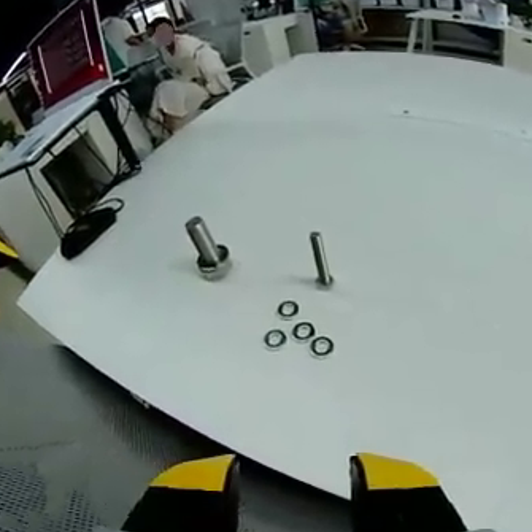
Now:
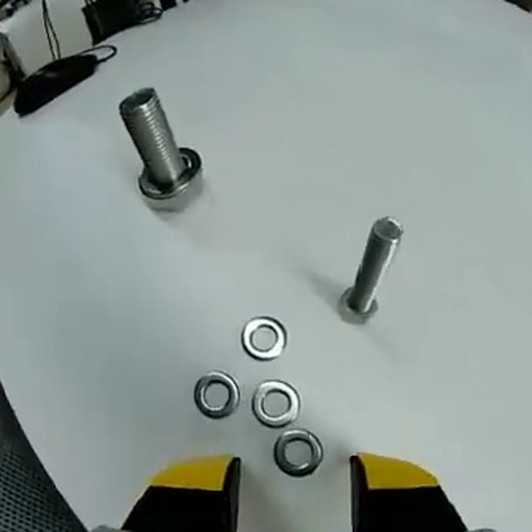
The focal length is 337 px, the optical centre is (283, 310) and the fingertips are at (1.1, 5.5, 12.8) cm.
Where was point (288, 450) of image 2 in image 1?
[316, 358]
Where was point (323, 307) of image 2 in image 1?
[309, 288]
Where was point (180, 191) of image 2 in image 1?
[221, 266]
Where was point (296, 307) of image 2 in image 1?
[297, 293]
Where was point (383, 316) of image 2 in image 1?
[341, 281]
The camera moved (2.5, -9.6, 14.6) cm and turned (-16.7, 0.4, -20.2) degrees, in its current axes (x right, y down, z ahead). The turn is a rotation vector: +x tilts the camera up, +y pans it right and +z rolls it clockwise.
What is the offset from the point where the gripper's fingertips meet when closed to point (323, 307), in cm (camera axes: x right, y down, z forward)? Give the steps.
Match in image 1: (309, 288)
Lens distortion: small
Corrected for the turn = (309, 288) rotated by (16.7, -0.4, 20.2) degrees = (332, 198)
Shift in y = 198 − 307 = -109 px
Pixels from centre = 198 − 310 = -112 px
Depth = (focal length × move down − pixels from centre × move ahead) / shift = (337 × (-9.6) − (-112) × 14.6) / (-109) = (-3235.2 − (-1635.2)) / (-109) = -1600 / (-109) = 14.7 cm
Right of the camera = (x − centre x) × depth / focal length = (323 − 283) × 14.7 / 337 = 1.7 cm
Down from the camera = (y − centre y) × depth / focal length = (307 − 310) × 14.7 / 337 = -0.1 cm
From the fingertips = (right, down, depth) − fingertips = (1.7, -0.1, 14.7) − (1.1, 5.5, 12.8) = (0.6, -5.6, 1.9) cm
If I closed now, would that point be between the fingertips? no
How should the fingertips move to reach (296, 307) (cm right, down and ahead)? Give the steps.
Match in image 1: (297, 293)
Lens distortion: small
Corrected for the turn = (297, 293) rotated by (16.7, -0.4, 20.2) degrees = (319, 198)
Shift in y = 198 − 307 = -109 px
Pixels from centre = 198 − 310 = -112 px
Depth = (focal length × move down − pixels from centre × move ahead) / shift = (337 × (-9.6) − (-112) × 14.6) / (-109) = (-3235.2 − (-1635.2)) / (-109) = -1600 / (-109) = 14.7 cm
Right of the camera = (x − centre x) × depth / focal length = (296 − 283) × 14.7 / 337 = 0.6 cm
Down from the camera = (y − centre y) × depth / focal length = (307 − 310) × 14.7 / 337 = -0.1 cm
From the fingertips = (right, down, depth) − fingertips = (0.6, -0.1, 14.7) − (1.1, 5.5, 12.8) = (-0.5, -5.6, 1.9) cm
If I closed now, would that point be between the fingertips? no
